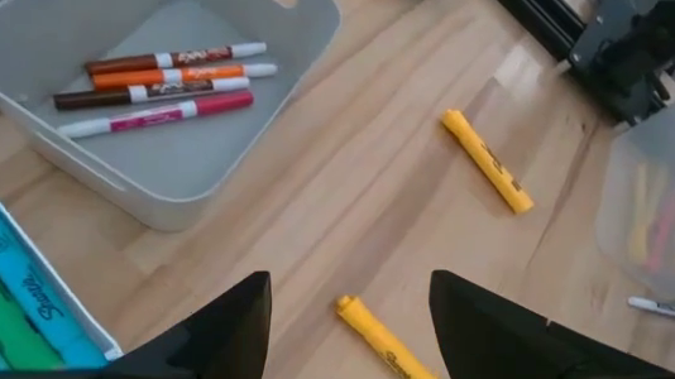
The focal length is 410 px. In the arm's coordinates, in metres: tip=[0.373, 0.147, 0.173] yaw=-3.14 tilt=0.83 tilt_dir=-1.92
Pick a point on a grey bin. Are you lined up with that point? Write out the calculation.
Grey bin: at (302, 41)
Spot straight below the gripper: (235, 356)
Offset right in the image ≈ 0.023 m
Offset up in the image ≈ 0.228 m
Image right, in the arm's axes = (cos(yaw), sin(yaw)) = (cos(-3.14), sin(-3.14)) = (-1.000, -0.002)
Image up, in the arm's axes = (-sin(yaw), cos(yaw)) = (0.002, -1.000)
Move = offset right * image right + offset up * image up = 0.023 * (-1.000, -0.002) + 0.228 * (0.002, -1.000) = (-0.023, -0.228) m
Target = tip + move = (0.373, 0.147) + (-0.023, -0.228) = (0.350, -0.081) m
Length of the move = sqrt((-0.023)^2 + (-0.228)^2) = 0.229 m
Lined up (within 0.02 m)? 0.229 >= 0.02, so no
